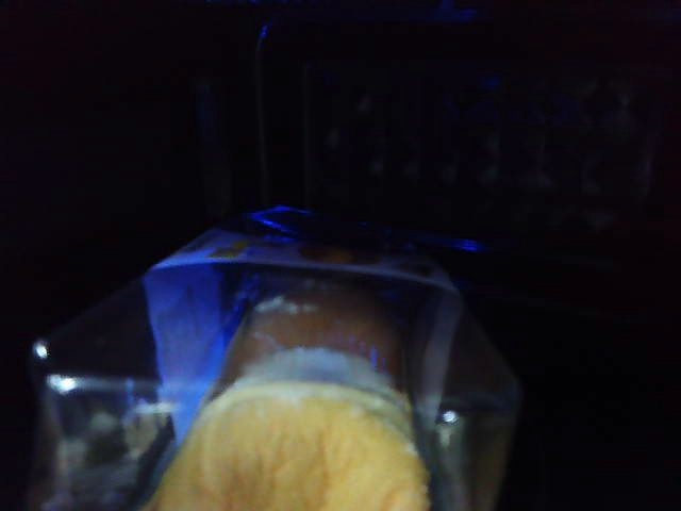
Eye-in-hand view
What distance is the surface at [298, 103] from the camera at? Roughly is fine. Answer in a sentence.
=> It's roughly 35 centimeters from the lens.
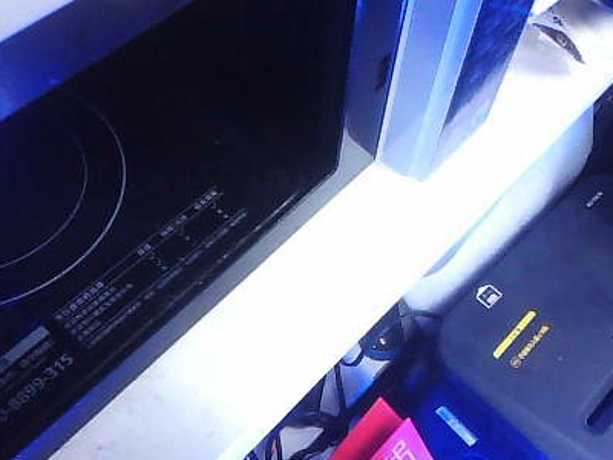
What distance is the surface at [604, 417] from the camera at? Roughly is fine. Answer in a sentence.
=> It's roughly 65 centimeters from the lens.
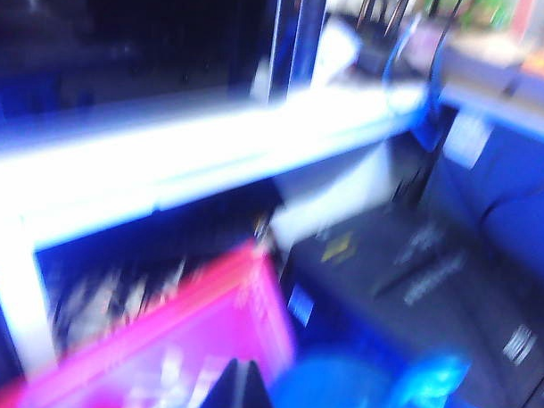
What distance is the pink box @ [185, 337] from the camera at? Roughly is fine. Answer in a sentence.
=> It's roughly 52 centimeters from the lens.
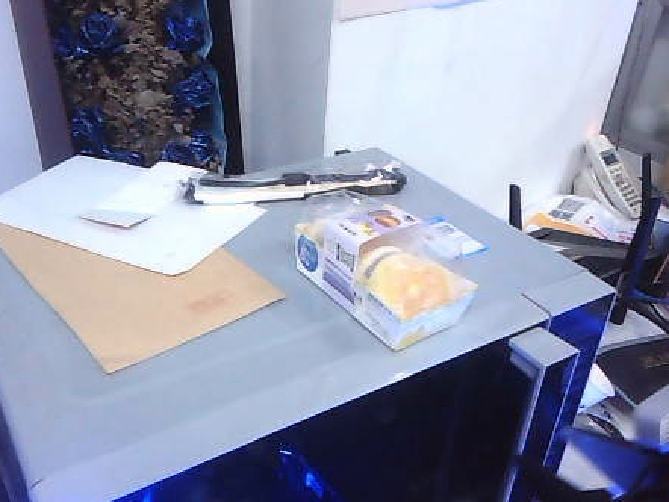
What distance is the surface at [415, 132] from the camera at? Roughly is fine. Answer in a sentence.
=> It's roughly 96 centimeters from the lens.
